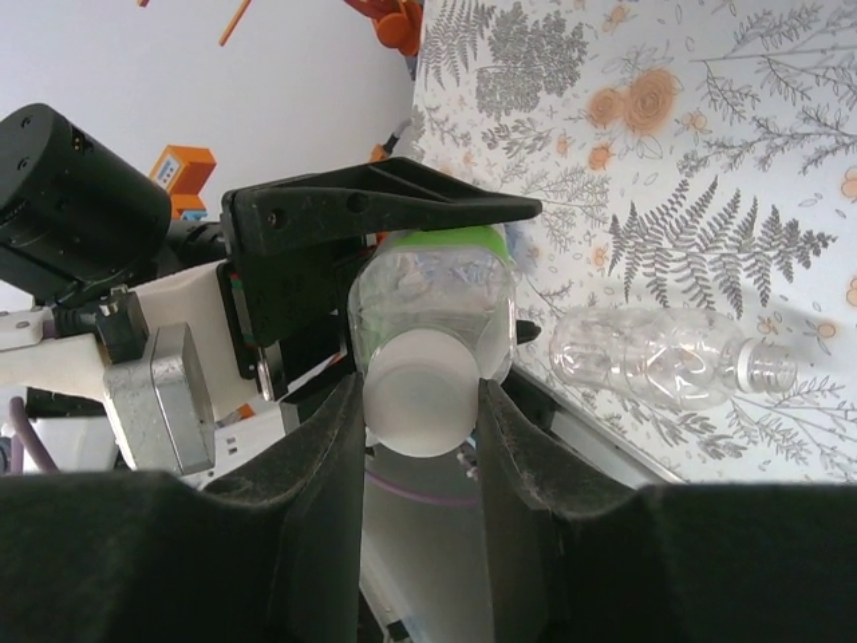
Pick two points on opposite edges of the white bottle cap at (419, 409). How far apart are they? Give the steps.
Real size ~ 3.6 cm
Edges: (416, 457), (425, 329)
Apparent size = sqrt((425 - 416)**2 + (457 - 329)**2) = 128 px
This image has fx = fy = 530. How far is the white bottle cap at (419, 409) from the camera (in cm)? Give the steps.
Depth = focal length * real size / apparent size = 530 * 3.6 / 128 = 14.9 cm
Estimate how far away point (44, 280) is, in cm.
22.7
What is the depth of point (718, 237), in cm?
35.0
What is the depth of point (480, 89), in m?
0.560
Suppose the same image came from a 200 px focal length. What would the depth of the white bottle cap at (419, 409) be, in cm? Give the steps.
Depth = focal length * real size / apparent size = 200 * 3.6 / 128 = 5.6 cm
